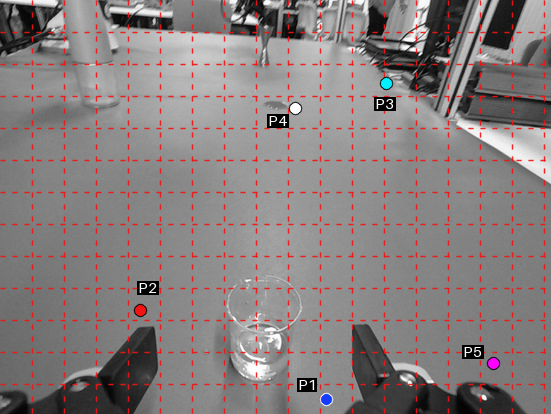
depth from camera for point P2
0.277 m
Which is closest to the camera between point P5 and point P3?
point P5
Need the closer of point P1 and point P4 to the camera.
point P1
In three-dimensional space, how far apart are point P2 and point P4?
0.610 m
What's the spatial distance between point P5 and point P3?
0.977 m
